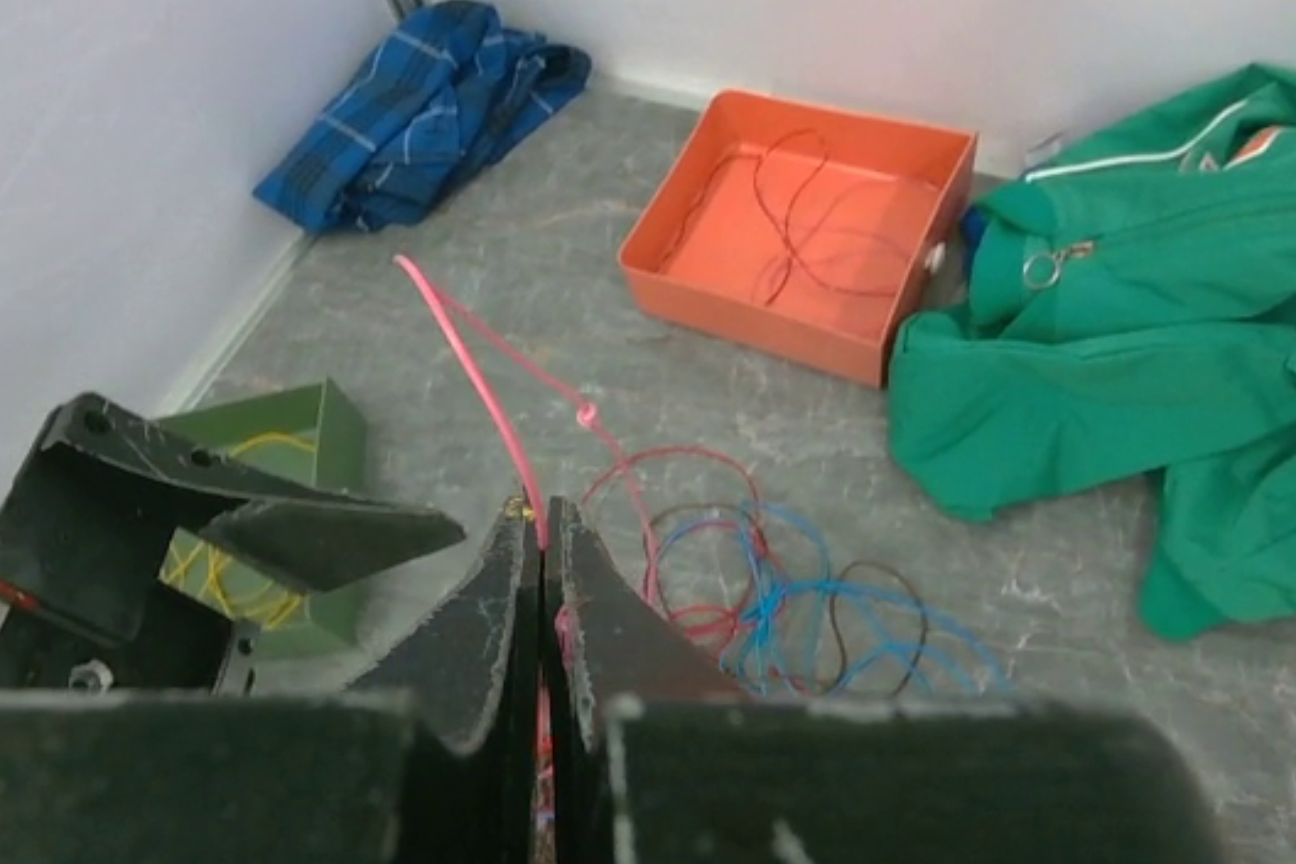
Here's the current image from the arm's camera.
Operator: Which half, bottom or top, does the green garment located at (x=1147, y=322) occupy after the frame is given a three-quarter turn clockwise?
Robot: Top.
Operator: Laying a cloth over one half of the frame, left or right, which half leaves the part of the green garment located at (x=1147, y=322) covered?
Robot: Right.
